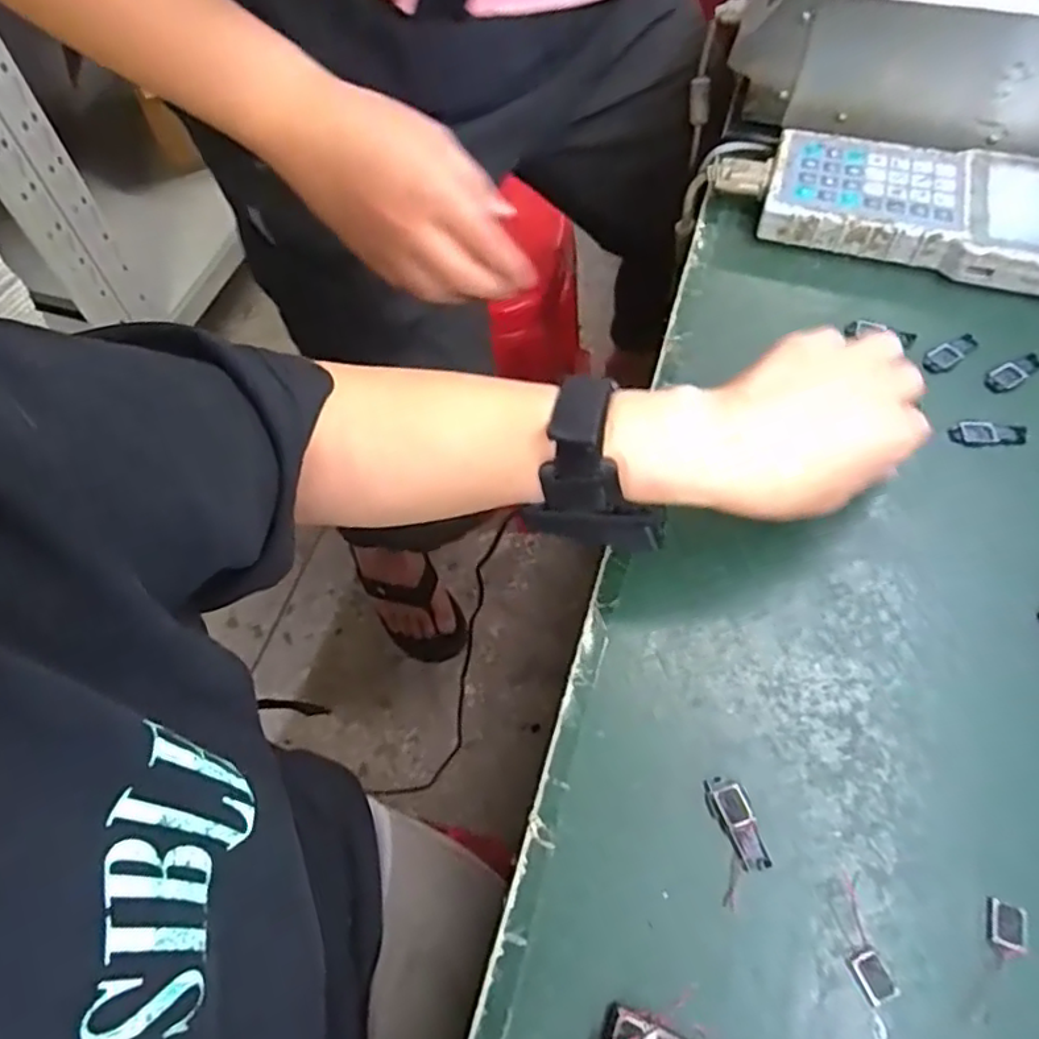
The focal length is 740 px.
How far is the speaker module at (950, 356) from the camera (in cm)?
45.9
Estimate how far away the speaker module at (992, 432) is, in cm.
42.8
